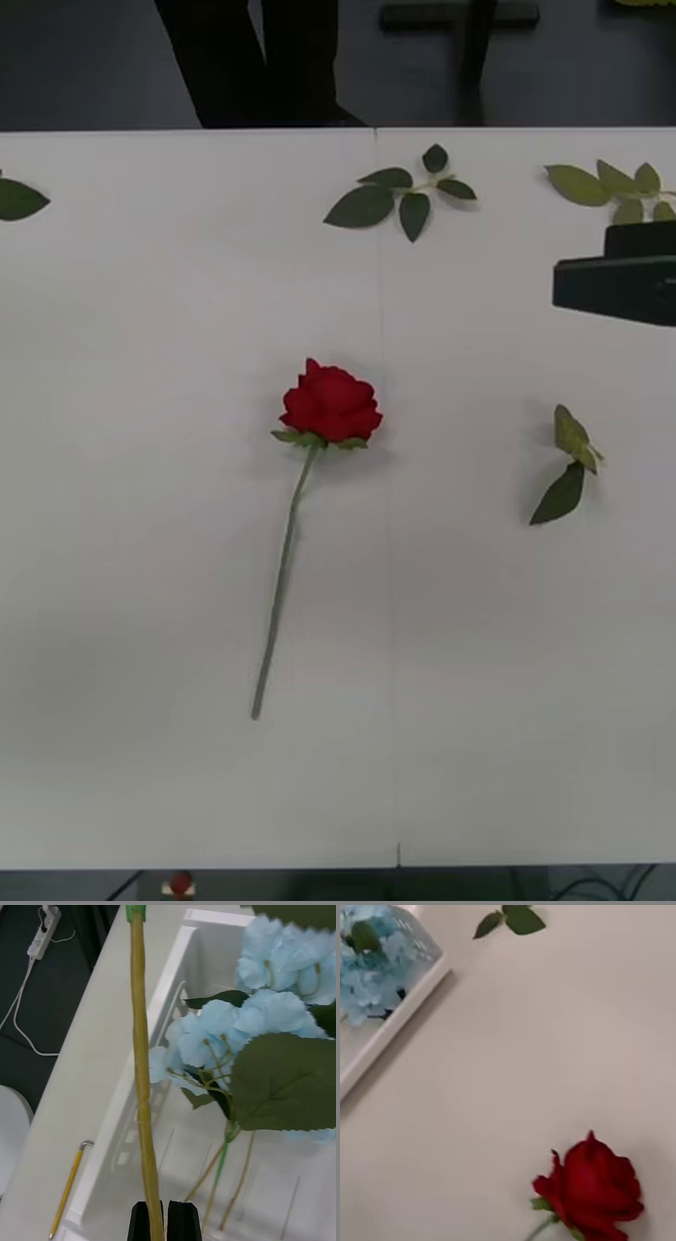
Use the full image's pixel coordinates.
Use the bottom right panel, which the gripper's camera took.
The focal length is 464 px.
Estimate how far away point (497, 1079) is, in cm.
55.9
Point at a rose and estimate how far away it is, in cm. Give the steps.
Location: (594, 1193)
Opposite edges: (567, 1227), (618, 1157)
Size in pixels = √((618 − 567)² + (1227 − 1157)²) = 87 px
Actual size ≈ 7.3 cm
Depth = focal length × actual size / size in pixels = 464 × 7.3 / 87 = 38.9 cm
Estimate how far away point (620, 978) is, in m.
0.527
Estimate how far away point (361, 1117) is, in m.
0.680
